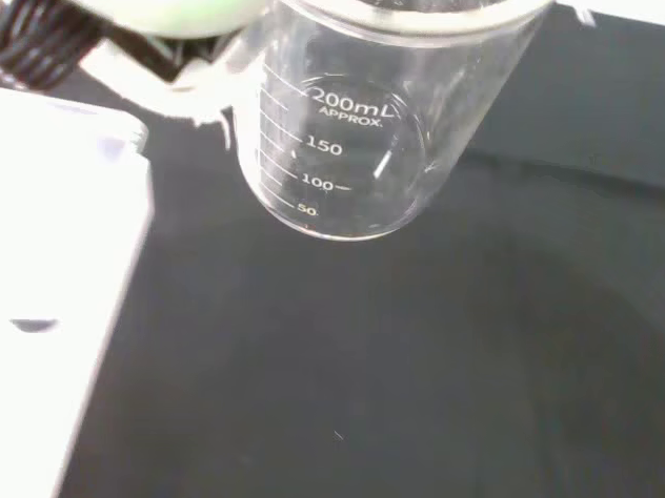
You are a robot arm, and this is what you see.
When pixel <14, 203> and pixel <593, 309> are compared by camera distance, the farther is pixel <593, 309>.
Pixel <482, 403> lies at roughly 0.408 meters from the camera.
Taking depth into account, pixel <482, 403> and pixel <14, 203> are 0.300 meters apart.
The distance between the camera and pixel <175, 144> comes out to 0.503 meters.
The estimated depth of pixel <495, 270> from the camera is 0.485 meters.
